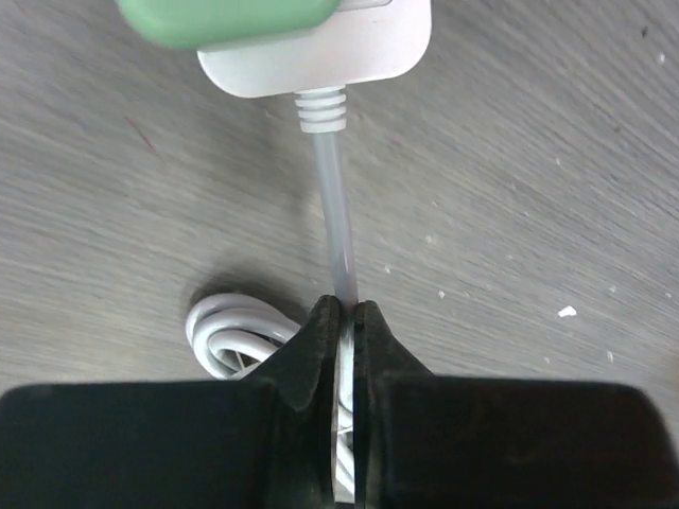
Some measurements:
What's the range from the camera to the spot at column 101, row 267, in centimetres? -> 17.5 cm
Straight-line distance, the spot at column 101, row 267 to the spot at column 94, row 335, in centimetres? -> 3.5 cm
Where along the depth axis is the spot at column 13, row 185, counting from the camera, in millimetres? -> 152 mm
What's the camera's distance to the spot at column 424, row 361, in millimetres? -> 244 mm
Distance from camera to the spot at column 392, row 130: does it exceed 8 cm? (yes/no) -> yes
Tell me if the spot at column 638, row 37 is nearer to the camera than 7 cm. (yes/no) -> no
